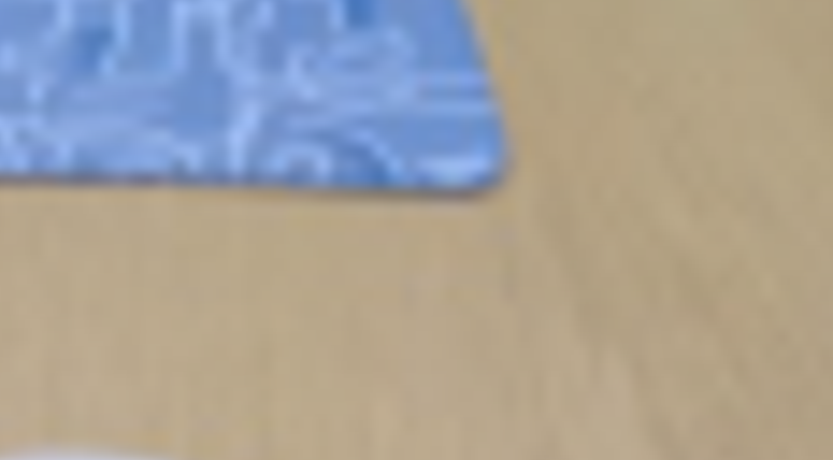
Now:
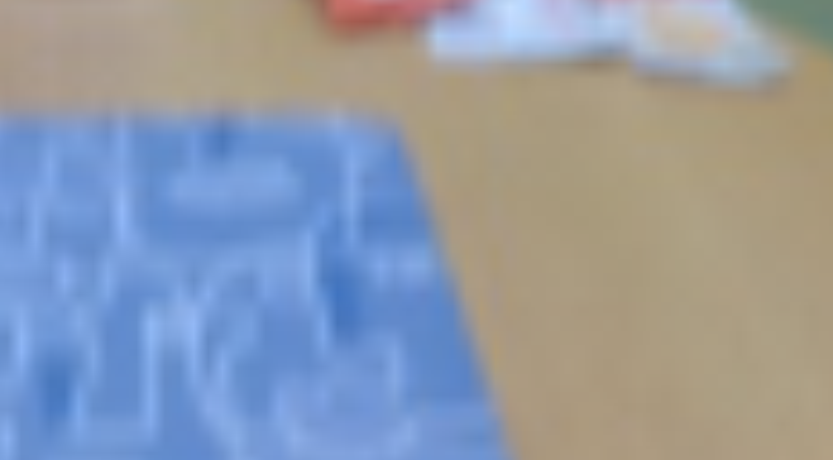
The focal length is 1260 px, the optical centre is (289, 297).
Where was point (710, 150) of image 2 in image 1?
out of view
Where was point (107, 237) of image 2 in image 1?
out of view
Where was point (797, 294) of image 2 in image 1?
[786, 33]
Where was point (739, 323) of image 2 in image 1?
[728, 47]
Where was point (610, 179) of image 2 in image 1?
out of view
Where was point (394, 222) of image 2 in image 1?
out of view
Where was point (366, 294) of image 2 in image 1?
out of view
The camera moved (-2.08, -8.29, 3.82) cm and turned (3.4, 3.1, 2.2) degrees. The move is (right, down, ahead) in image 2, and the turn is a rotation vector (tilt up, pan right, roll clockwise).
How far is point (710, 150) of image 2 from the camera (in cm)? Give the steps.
Same point in image 1: out of view, so can't triangulate
Depth ≈ 53.0 cm
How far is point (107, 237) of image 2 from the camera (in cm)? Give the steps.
Same point in image 1: out of view, so can't triangulate
Depth ≈ 43.6 cm
